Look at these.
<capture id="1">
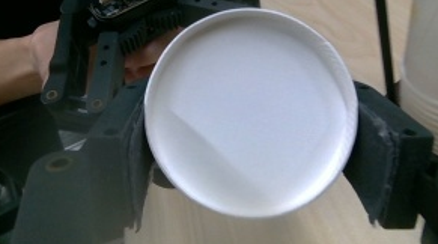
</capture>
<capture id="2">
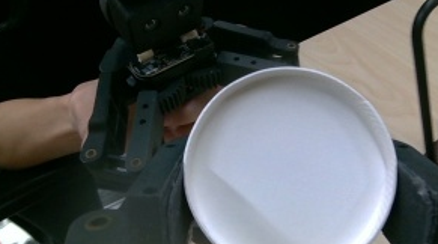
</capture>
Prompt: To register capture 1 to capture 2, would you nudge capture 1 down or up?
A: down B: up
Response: A: down

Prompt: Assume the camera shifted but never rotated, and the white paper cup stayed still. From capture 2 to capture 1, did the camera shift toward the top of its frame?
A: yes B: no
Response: B: no

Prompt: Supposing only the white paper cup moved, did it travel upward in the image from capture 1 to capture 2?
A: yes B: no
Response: B: no

